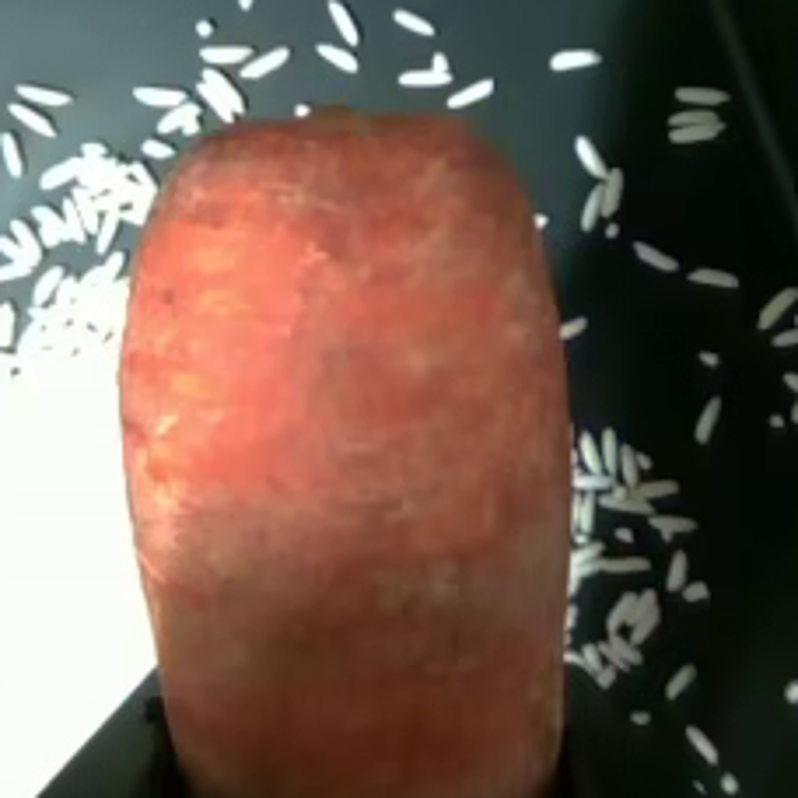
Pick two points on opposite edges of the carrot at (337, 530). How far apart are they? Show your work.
Actual size ≈ 2.7 cm
Opposite edges: (138, 530), (565, 530)
Apparent size = 565 - 138 = 427 px
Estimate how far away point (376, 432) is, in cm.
6.6
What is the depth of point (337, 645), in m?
0.068
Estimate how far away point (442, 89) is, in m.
0.155
